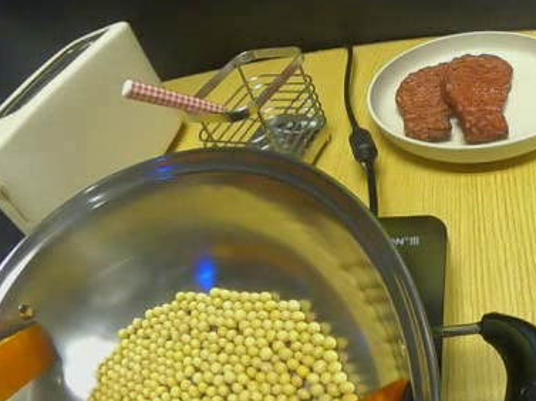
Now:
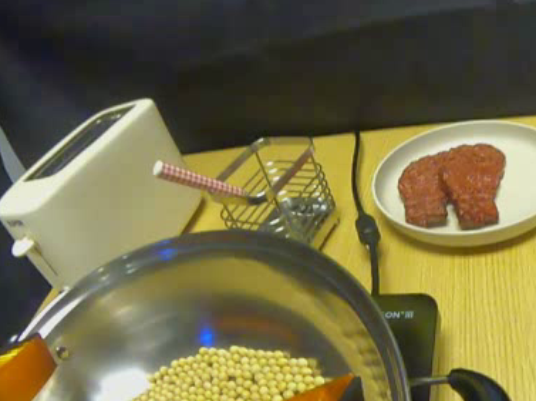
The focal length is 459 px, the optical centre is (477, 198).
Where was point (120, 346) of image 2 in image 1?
[86, 296]
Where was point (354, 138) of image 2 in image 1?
[347, 52]
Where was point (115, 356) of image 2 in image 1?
[82, 309]
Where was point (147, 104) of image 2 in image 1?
[121, 27]
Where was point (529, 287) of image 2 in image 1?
out of view
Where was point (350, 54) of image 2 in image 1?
out of view
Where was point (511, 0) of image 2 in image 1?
out of view
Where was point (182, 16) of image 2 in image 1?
out of view
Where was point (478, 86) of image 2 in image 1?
out of view
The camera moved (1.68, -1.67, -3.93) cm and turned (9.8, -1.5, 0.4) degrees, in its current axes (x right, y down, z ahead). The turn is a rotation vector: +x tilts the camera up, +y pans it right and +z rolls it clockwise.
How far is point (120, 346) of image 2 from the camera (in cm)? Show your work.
Same point in image 1: (86, 296)
Lens distortion: too large to triangulate
Depth by eye ≈ 22.6 cm
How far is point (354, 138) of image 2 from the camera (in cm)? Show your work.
Same point in image 1: (347, 52)
Lens distortion: too large to triangulate
Depth by eye ≈ 60.4 cm
